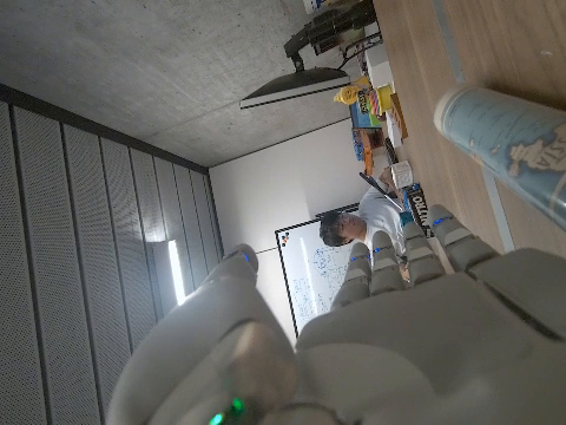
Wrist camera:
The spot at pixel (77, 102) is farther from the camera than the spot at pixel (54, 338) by 0.31 meters.
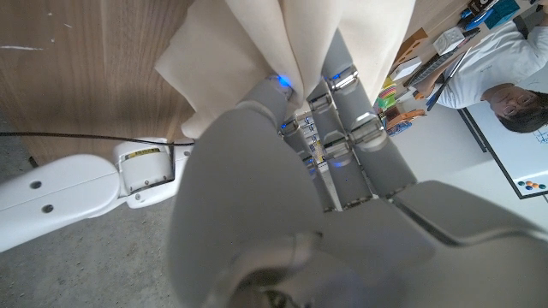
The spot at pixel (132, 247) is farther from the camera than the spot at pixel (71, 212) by 0.39 meters.
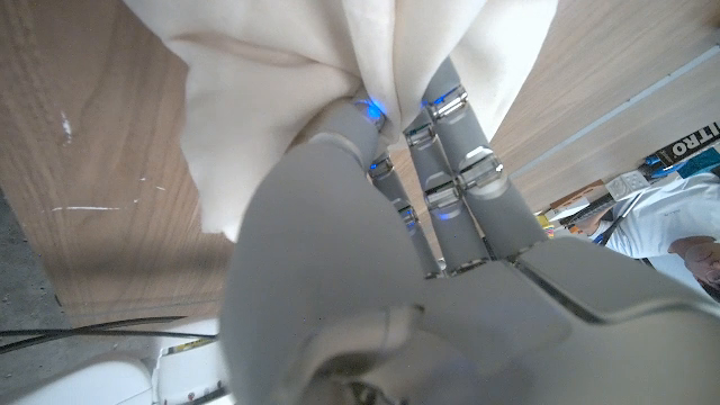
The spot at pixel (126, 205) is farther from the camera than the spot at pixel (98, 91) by 0.08 meters.
